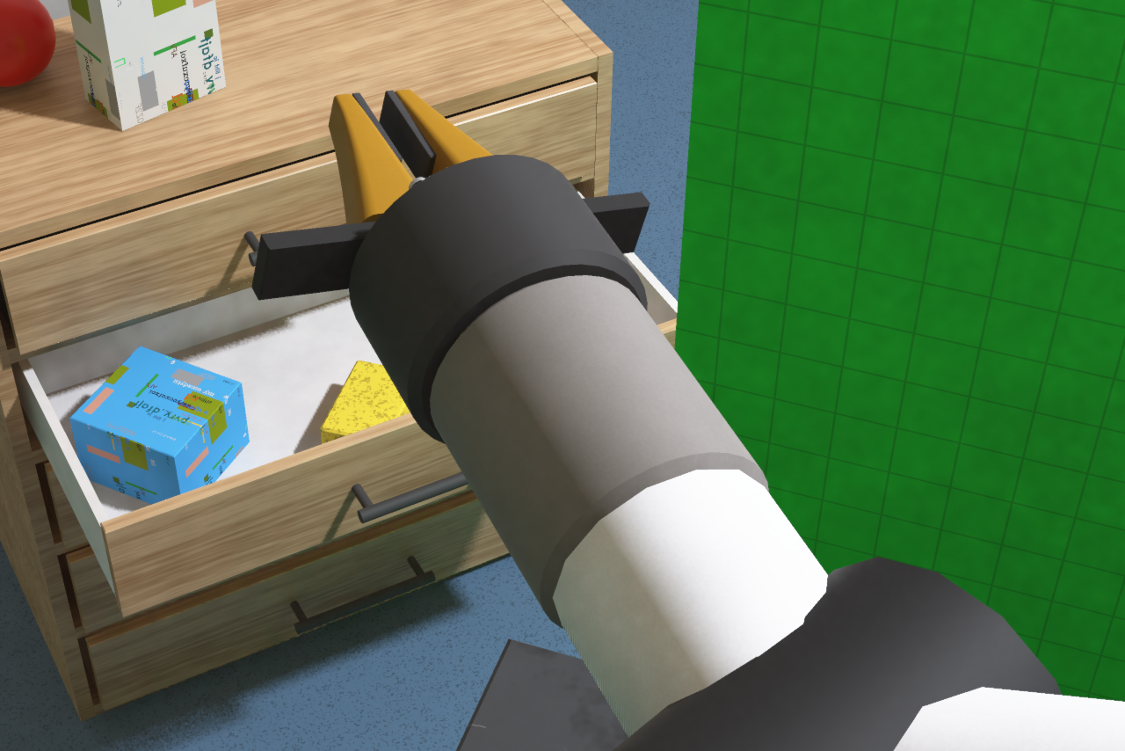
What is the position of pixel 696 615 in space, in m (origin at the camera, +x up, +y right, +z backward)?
(-0.048, 0.027, -0.393)

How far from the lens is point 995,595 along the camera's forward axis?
1.09 metres

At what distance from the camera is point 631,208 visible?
20.37 inches

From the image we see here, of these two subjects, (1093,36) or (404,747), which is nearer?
(1093,36)

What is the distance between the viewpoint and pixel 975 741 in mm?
358

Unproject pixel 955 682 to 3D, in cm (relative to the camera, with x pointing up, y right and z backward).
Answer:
(-5.9, 7.5, -37.3)

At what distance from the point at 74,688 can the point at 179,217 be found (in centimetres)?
52.5

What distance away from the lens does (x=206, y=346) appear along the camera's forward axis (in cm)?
169.3

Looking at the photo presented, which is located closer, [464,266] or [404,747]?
[464,266]

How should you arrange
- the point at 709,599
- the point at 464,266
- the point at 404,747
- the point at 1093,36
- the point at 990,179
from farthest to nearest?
the point at 404,747 > the point at 990,179 > the point at 1093,36 > the point at 464,266 > the point at 709,599

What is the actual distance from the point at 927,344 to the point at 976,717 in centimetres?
64.6

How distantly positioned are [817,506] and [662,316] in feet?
1.86

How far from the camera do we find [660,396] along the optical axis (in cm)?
42.9

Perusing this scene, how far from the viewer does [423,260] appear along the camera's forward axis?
1.510 feet

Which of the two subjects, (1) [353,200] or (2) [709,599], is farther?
(1) [353,200]

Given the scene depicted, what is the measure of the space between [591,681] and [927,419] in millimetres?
325

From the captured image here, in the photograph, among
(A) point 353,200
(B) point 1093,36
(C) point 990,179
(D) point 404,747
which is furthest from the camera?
(D) point 404,747

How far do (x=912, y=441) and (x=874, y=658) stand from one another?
26.69 inches

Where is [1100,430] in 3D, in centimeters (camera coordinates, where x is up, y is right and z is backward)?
(-2.8, 27.5, -99.3)

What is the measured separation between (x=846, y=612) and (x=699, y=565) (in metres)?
0.03

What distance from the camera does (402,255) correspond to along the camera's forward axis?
0.47 metres

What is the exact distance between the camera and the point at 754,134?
3.102 ft

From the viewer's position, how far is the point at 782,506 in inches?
43.53
